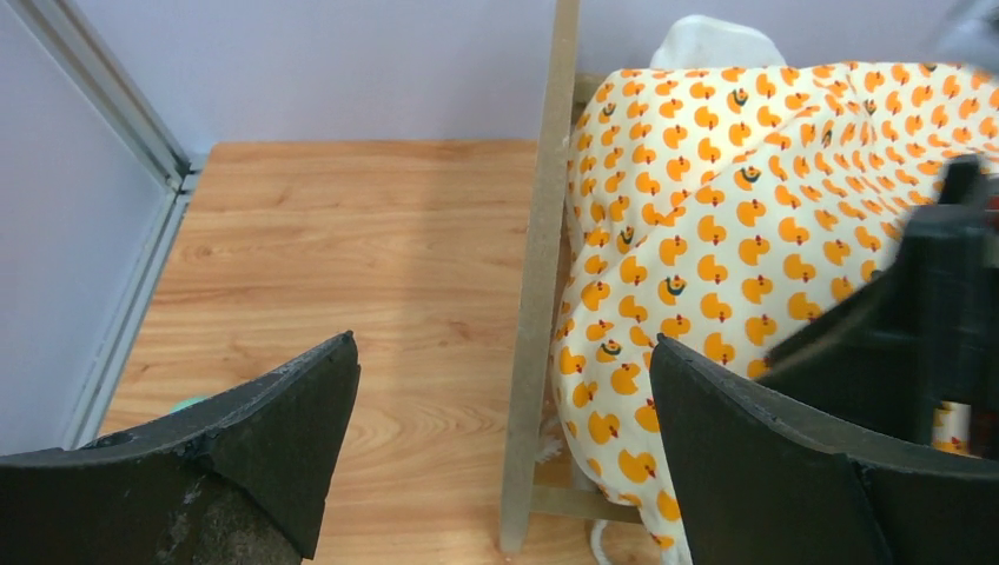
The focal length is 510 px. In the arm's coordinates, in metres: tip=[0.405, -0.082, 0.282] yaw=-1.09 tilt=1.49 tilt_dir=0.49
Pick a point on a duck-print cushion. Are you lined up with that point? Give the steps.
Duck-print cushion: pixel (754, 173)
Spot straight below the gripper: (505, 409)
Gap right in the image ~ 0.139 m
Gap up in the image ~ 0.146 m
Image right, in the arm's axes = (cos(yaw), sin(yaw)) = (cos(-1.09), sin(-1.09)) = (0.462, -0.887)
Image up, in the arm's axes = (-sin(yaw), cos(yaw)) = (0.887, 0.462)
Move = gap right * image right + gap up * image up = 0.139 * (0.462, -0.887) + 0.146 * (0.887, 0.462) = (0.194, -0.056) m
Target = tip + move = (0.405, -0.082) + (0.194, -0.056) = (0.599, -0.138) m
Distance to move = sqrt(0.194**2 + (-0.056)**2) = 0.202 m
Lined up (within 0.02 m)? 0.202 >= 0.02, so no
